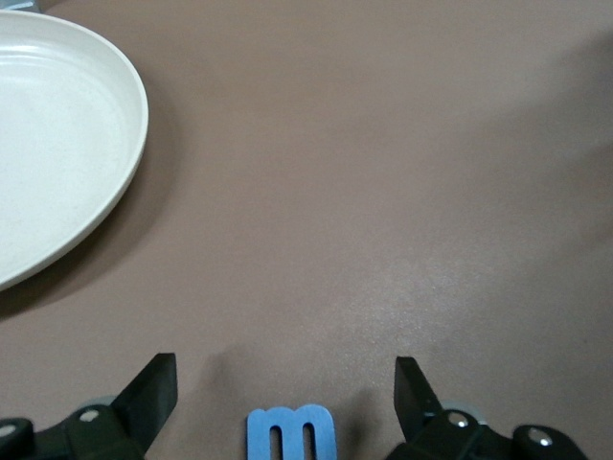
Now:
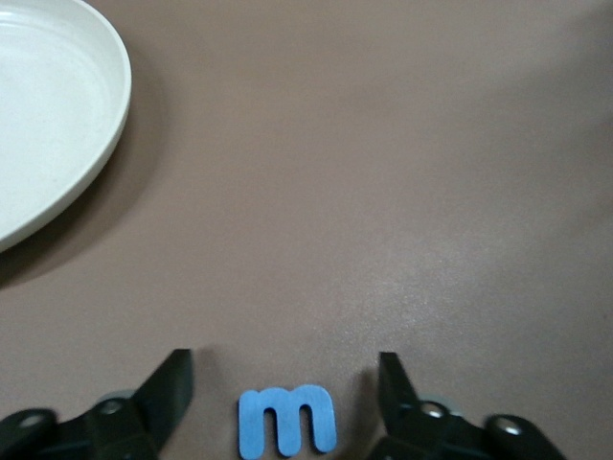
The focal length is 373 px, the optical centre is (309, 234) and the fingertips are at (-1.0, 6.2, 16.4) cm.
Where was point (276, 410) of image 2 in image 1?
[282, 428]
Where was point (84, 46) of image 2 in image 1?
[102, 78]
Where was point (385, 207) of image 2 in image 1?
[383, 235]
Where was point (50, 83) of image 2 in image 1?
[70, 113]
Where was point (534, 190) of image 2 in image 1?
[523, 220]
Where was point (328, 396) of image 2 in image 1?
[329, 415]
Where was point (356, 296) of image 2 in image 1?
[355, 320]
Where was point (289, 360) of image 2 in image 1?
[293, 381]
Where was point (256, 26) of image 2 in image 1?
[261, 57]
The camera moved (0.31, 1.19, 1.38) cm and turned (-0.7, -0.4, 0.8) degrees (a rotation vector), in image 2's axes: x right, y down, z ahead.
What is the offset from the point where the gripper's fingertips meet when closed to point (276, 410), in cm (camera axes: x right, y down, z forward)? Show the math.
In image 1: (282, 428)
Lens distortion: small, but the point shifts too little to triangulate reliably
Depth ≈ 14.2 cm
Right of the camera = (x - centre x) · depth / focal length = (276 - 309) · 14.2 / 373 = -1.3 cm
Down from the camera = (y - centre y) · depth / focal length = (410 - 234) · 14.2 / 373 = 6.7 cm
From the fingertips = (right, down, depth) - fingertips = (-1.3, 6.7, 14.2) - (-1.0, 6.2, 16.4) = (-0.3, 0.5, -2.2) cm
Between the fingers? yes
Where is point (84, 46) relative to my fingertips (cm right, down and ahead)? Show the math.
In image 1: (102, 78)
Lens distortion: small
With the camera's turn undone = (102, 78) rotated by (0.7, 0.4, -0.8) degrees = (102, 76)
Parallax in y = 76 - 46 = 30 px
Pixels from centre = 76 - 234 = -158 px
Depth = (focal length · move down - pixels from centre · move ahead) / parallax = (373 · 1.19 - (-158) · 1.38) / 30 = (443.87 - (-218.04)) / 30 = 661.91 / 30 = 22.1 cm
Right of the camera ≈ -13.5 cm
Down from the camera ≈ -11.3 cm
From the fingertips = (right, down, depth) - fingertips = (-13.5, -11.3, 22.1) - (-1.0, 6.2, 16.4) = (-12.5, -17.5, 5.7) cm
Between the fingers? no
